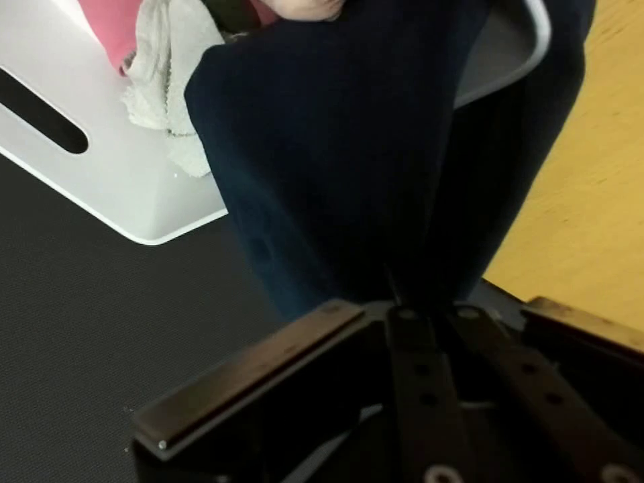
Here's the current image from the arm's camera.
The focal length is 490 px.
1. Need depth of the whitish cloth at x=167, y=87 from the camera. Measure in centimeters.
39.3
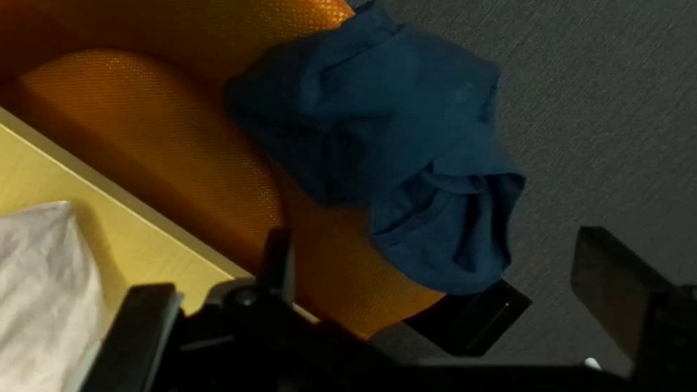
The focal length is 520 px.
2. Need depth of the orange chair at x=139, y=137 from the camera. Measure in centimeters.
74.9
